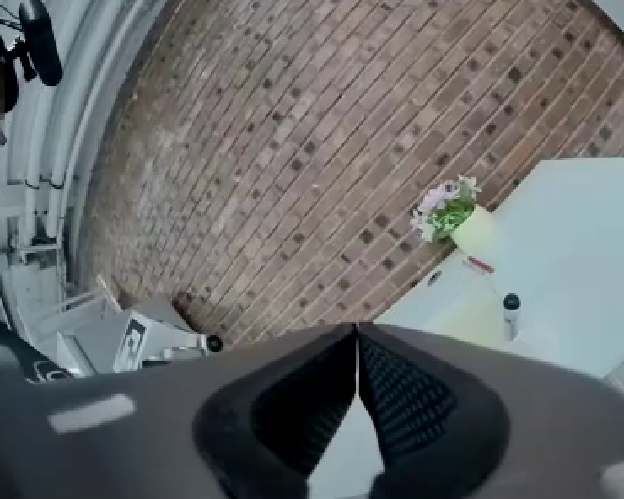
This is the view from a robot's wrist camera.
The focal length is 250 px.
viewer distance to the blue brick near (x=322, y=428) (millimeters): not in this picture
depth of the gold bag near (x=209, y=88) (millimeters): not in frame
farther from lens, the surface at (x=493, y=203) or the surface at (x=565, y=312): surface at (x=493, y=203)
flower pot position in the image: (x=454, y=214)
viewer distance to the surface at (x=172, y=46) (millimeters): 921
